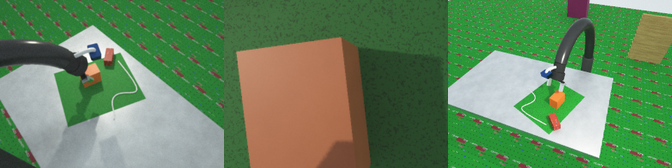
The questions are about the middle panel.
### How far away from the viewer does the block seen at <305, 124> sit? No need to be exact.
It's about 14 centimetres away.

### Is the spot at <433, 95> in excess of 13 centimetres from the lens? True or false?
True

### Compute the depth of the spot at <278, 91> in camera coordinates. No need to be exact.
It's roughly 14 centimetres from the lens.

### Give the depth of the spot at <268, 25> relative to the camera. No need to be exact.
About 21 centimetres.

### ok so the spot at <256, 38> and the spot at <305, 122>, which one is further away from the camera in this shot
That would be the spot at <256, 38>.

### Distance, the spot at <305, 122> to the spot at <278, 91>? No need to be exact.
About 2 centimetres, straight-line.

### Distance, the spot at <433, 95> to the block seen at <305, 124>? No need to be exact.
Close to 9 centimetres.

